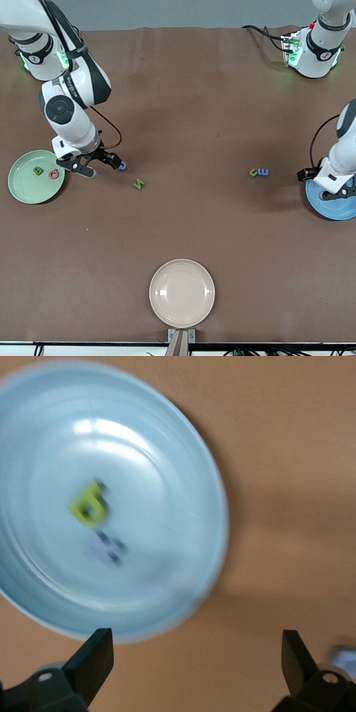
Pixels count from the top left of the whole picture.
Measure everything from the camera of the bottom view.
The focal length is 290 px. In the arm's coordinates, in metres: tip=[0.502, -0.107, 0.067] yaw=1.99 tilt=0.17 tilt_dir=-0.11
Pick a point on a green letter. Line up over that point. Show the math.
Green letter: at (89, 502)
Where the gripper would land: (210, 591)
Offset right in the picture ≈ -0.087 m
Offset up in the picture ≈ 0.076 m
Picture right, in the arm's axes = (cos(yaw), sin(yaw)) = (cos(1.99), sin(1.99)) = (-0.407, 0.913)
Picture up, in the arm's axes = (-sin(yaw), cos(yaw)) = (-0.913, -0.407)
Move = offset right × picture right + offset up × picture up = -0.087 × (-0.407, 0.913) + 0.076 × (-0.913, -0.407) = (-0.034, -0.110) m
New position = tip + move = (0.502, -0.107) + (-0.034, -0.110) = (0.468, -0.217) m
Length of the move = √((-0.034)² + (-0.110)²) = 0.115 m
Lined up already (within 0.02 m)? 0.115 ≥ 0.02, so no
